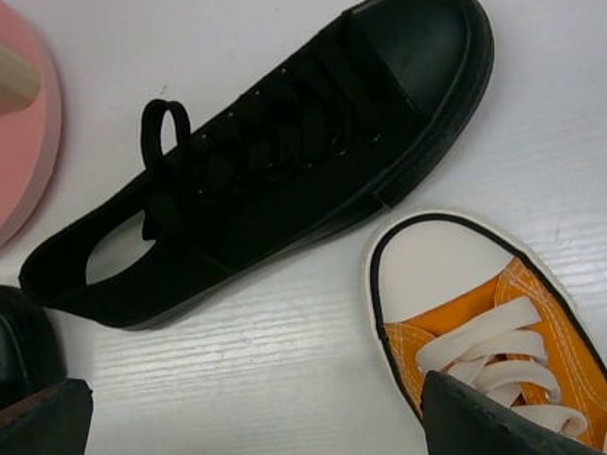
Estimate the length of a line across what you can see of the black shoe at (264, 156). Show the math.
Physical size ~ 24.4 cm
Edges: (20, 280), (492, 42)
Size in pixels = sqrt((492 - 20)**2 + (280 - 42)**2) = 529 px
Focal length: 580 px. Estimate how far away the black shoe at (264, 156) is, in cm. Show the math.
Depth = focal length * physical size / size in pixels = 580 * 24.4 / 529 = 26.8 cm
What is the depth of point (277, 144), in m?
0.258
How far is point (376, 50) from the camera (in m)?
0.260
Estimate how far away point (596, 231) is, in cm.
27.5
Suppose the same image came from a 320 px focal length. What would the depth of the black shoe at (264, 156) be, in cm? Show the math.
Depth = focal length * physical size / size in pixels = 320 * 24.4 / 529 = 14.8 cm
